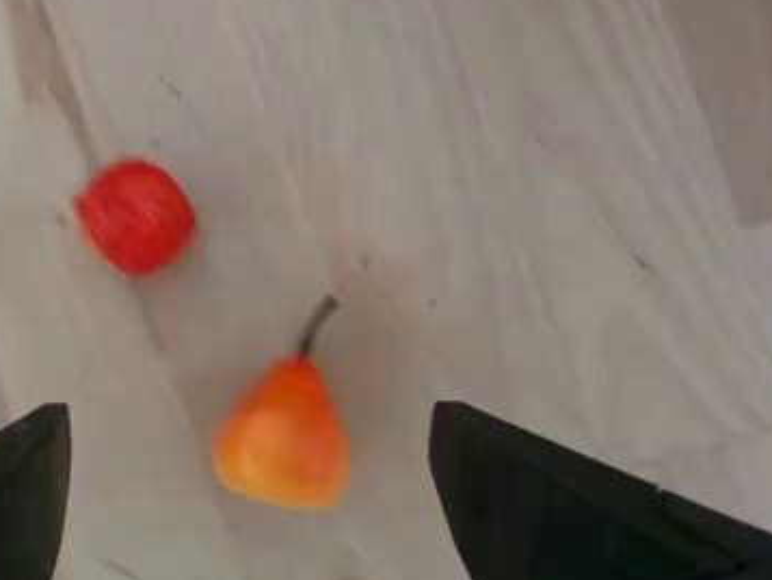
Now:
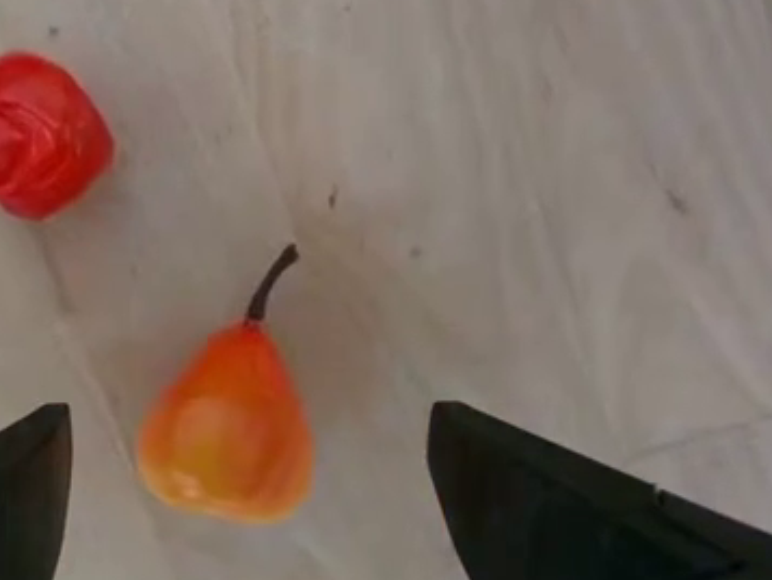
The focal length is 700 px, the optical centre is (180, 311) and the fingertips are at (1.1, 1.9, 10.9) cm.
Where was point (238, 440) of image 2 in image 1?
[289, 444]
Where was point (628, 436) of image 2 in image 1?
[617, 452]
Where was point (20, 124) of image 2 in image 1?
[132, 209]
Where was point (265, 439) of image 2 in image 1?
[310, 443]
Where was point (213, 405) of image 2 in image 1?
[270, 417]
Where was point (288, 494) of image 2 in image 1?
[329, 489]
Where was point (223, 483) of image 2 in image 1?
[278, 480]
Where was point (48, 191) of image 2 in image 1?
[149, 258]
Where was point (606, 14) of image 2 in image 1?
[575, 121]
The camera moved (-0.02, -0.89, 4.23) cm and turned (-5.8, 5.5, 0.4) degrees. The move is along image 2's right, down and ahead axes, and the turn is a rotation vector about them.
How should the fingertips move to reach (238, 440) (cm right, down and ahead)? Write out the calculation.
In image 1: (289, 444)
Lens distortion: small
Corrected for the turn = (289, 444) rotated by (5.8, -5.5, -0.4) degrees = (221, 370)
Disparity in y = 370 - 440 = -70 px
Pixels from centre = 370 - 311 = 59 px
Depth = (focal length * move down - pixels from centre * move ahead) / disparity = (700 * (-0.89) - 59 * 4.23) / (-70) = (-623 - 249.57) / (-70) = -872.57 / (-70) = 12.5 cm
Right of the camera = (x - centre x) * depth / focal length = (238 - 180) * 12.5 / 700 = 1.0 cm
Down from the camera = (y - centre y) * depth / focal length = (440 - 311) * 12.5 / 700 = 2.3 cm
From the fingertips = (right, down, depth) - fingertips = (1.0, 2.3, 12.5) - (1.1, 1.9, 10.9) = (-0.1, 0.4, 1.6) cm
Between the fingers? maybe
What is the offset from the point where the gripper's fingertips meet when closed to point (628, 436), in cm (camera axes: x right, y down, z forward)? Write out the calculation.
In image 1: (617, 452)
Lens distortion: small
Corrected for the turn = (617, 452) rotated by (5.8, -5.5, -0.4) degrees = (524, 371)
Disparity in x = 524 - 628 = -104 px
Pixels from centre = 524 - 180 = 344 px
Depth = (focal length * move right - pixels from centre * move ahead) / disparity = (700 * (-0.02) - 344 * 4.23) / (-104) = (-14 - 1455.12) / (-104) = -1469.12 / (-104) = 14.1 cm
Right of the camera = (x - centre x) * depth / focal length = (628 - 180) * 14.1 / 700 = 9.0 cm
Down from the camera = (y - centre y) * depth / focal length = (436 - 311) * 14.1 / 700 = 2.5 cm
From the fingertips = (right, down, depth) - fingertips = (9.0, 2.5, 14.1) - (1.1, 1.9, 10.9) = (7.9, 0.6, 3.2) cm
Between the fingers? no
